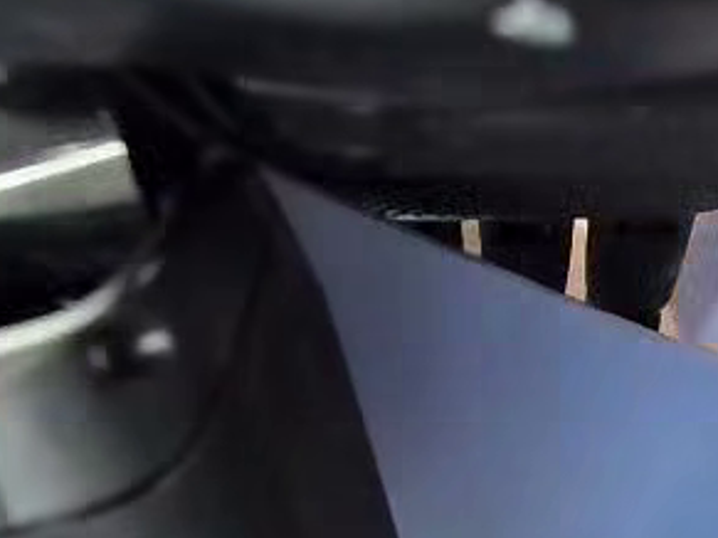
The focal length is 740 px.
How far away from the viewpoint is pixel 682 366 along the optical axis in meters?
0.116

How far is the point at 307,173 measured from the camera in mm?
79

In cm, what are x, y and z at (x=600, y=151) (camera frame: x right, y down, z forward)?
(2.1, -1.0, 6.5)

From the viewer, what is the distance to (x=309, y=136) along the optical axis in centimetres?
6.9

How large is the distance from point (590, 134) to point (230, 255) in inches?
1.20

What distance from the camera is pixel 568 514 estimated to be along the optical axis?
11.1 centimetres

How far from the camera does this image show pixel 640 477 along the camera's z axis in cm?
11.4

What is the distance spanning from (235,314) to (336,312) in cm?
3.2

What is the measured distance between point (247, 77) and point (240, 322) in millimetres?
19

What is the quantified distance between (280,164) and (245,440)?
1.18 inches

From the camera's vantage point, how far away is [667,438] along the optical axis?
0.115 m

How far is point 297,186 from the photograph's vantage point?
0.086 meters

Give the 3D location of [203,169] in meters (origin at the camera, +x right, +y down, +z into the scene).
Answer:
(-0.012, -0.008, 0.064)

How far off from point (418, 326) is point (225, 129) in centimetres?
4.0

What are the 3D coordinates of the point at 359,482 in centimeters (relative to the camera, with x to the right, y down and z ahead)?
(0.0, 2.0, 6.8)

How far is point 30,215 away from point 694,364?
100 millimetres

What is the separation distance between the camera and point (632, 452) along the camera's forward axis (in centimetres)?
11.3

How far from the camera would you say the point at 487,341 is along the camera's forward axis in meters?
0.100
